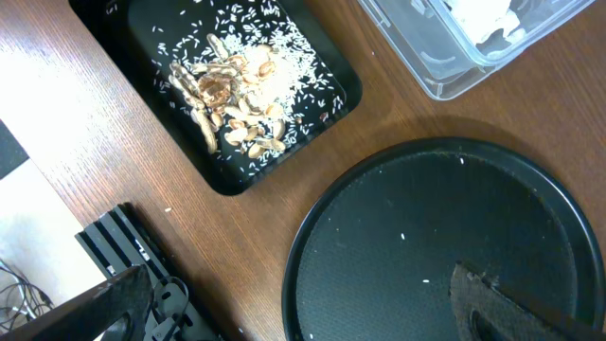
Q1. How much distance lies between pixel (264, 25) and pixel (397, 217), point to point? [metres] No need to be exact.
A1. 0.27 m

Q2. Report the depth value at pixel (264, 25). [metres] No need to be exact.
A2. 0.35 m

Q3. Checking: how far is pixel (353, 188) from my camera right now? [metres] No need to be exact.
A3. 0.36 m

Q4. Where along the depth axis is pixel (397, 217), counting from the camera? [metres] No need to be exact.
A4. 0.36 m

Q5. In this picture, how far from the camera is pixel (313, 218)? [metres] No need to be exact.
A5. 0.35 m

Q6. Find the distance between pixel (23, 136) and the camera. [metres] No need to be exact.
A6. 0.35 m

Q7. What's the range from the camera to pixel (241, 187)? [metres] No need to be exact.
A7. 0.35 m

